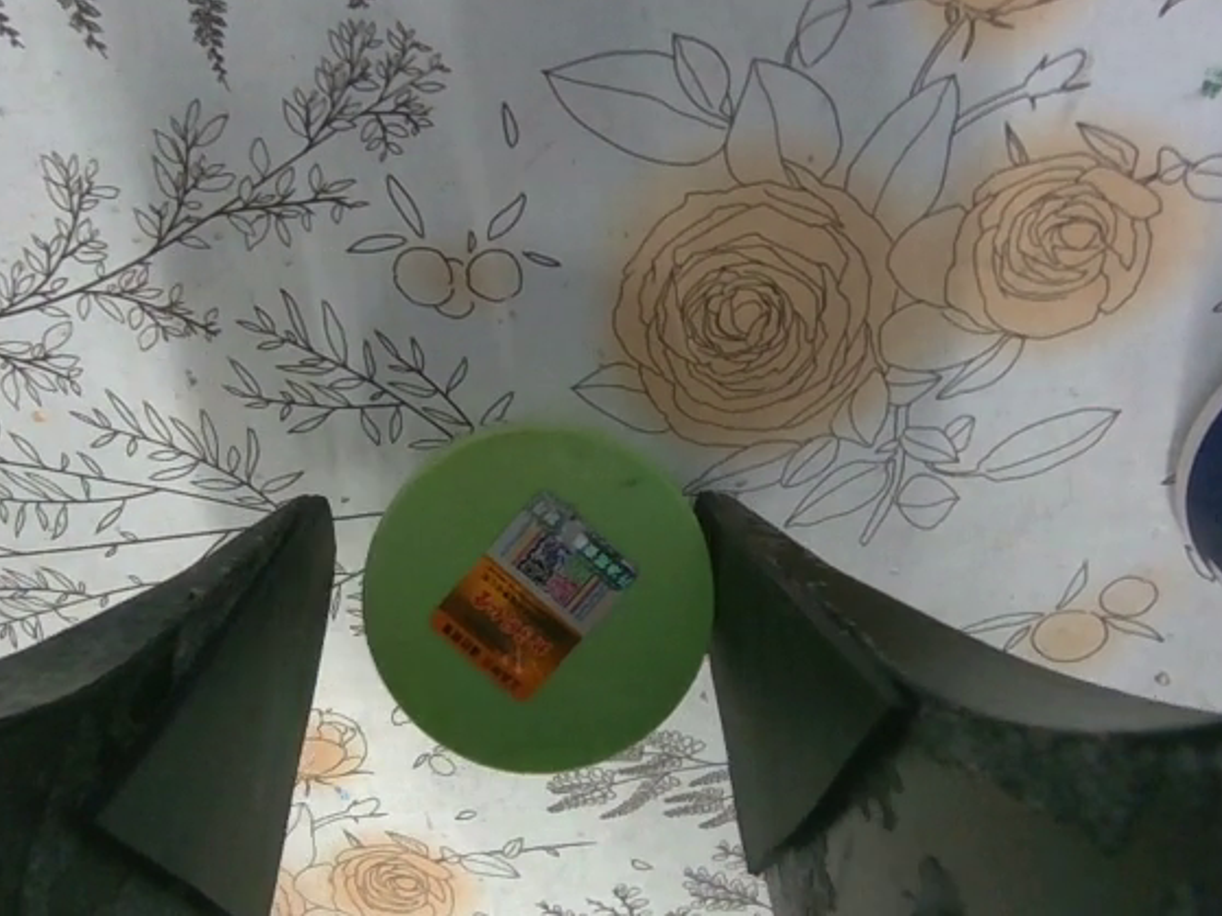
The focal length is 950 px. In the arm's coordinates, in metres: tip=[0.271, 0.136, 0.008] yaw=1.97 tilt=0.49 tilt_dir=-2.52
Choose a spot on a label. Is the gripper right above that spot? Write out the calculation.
Label: pixel (523, 608)
Where the gripper would land: (511, 518)
Error right in the picture ≈ 0.004 m
Error up in the picture ≈ -0.001 m
Picture right, in the arm's axes = (cos(yaw), sin(yaw)) = (cos(1.97), sin(1.97)) = (-0.389, 0.921)
Picture up, in the arm's axes = (-sin(yaw), cos(yaw)) = (-0.921, -0.389)
Move = error right * picture right + error up * picture up = 0.004 * (-0.389, 0.921) + (-0.001) * (-0.921, -0.389) = (-0.001, 0.004) m
Goal = tip + move = (0.271, 0.136) + (-0.001, 0.004) = (0.270, 0.140) m
Distance to move = sqrt((-0.001)^2 + 0.004^2) = 0.004 m
Lined up (within 0.02 m)? 0.004 < 0.02, so yes
